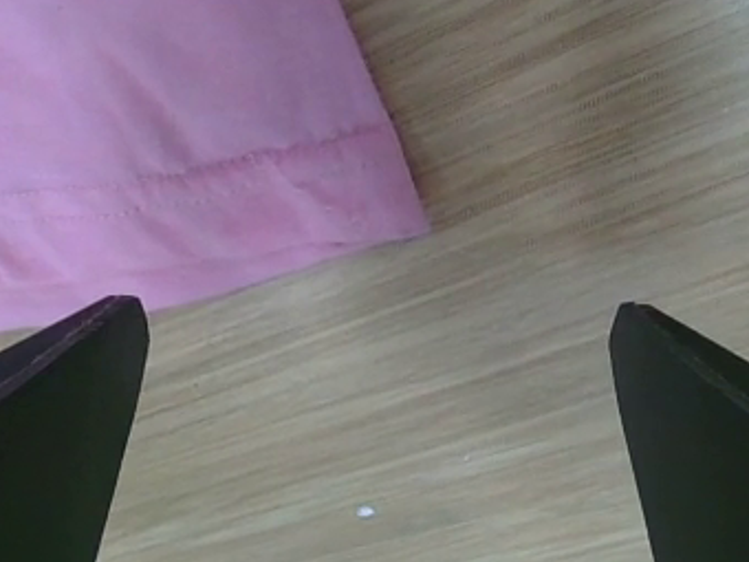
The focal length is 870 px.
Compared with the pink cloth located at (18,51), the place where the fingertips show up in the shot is lower.
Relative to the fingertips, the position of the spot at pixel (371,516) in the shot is lower.
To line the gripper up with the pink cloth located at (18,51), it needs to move 7.2 cm to the left.
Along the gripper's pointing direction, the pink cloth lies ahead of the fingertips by 5.5 cm.
